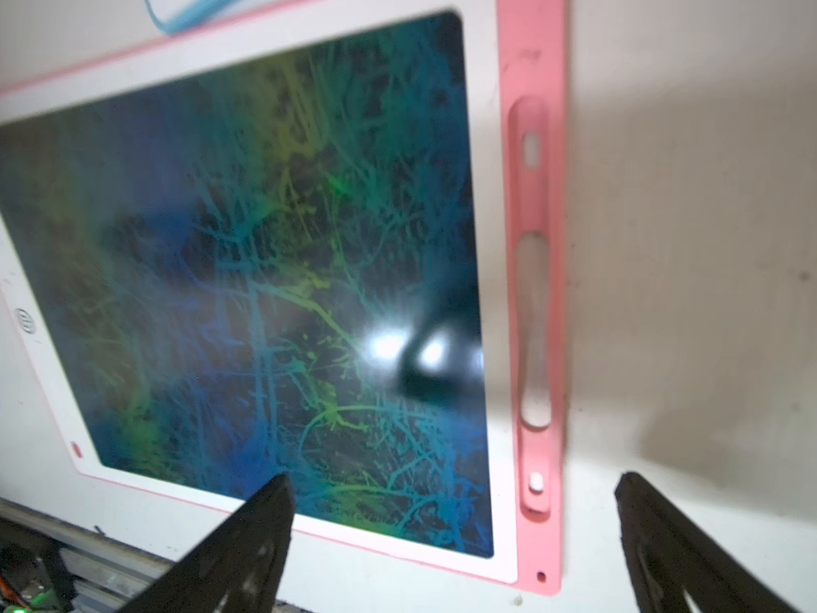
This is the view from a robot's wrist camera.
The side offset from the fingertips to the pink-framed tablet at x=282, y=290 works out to 2.4 inches left.
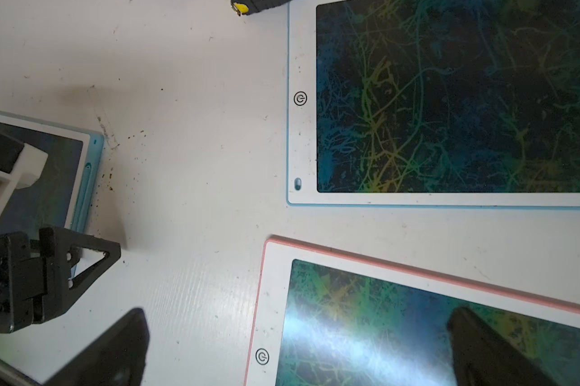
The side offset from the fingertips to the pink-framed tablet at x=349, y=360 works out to 1.8 inches right.
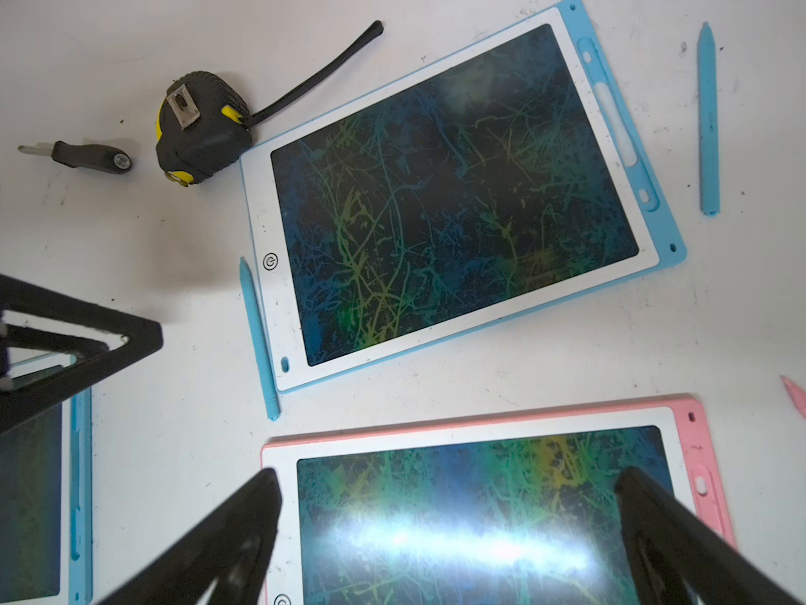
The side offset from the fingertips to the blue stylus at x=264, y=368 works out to 5.2 inches left.
